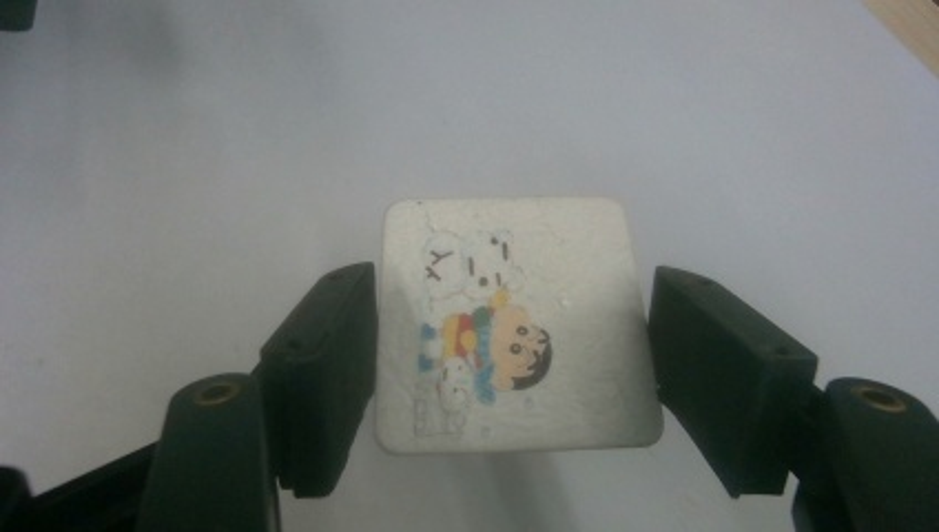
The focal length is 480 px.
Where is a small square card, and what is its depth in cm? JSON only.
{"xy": [517, 357], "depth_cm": 9.1}
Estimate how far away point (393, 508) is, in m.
0.145
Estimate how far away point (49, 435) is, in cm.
14.4
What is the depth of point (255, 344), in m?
0.160
